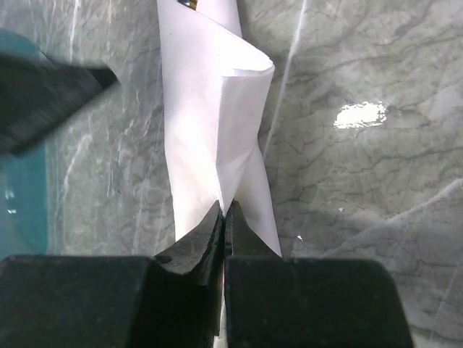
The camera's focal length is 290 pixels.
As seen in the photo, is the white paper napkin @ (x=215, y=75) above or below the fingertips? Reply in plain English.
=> In the photo, the white paper napkin @ (x=215, y=75) is above the fingertips.
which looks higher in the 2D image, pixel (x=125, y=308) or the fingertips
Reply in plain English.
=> In the 2D image, the fingertips appear higher than pixel (x=125, y=308).
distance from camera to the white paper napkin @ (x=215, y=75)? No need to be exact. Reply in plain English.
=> The camera sees the white paper napkin at a depth of 16 centimetres.
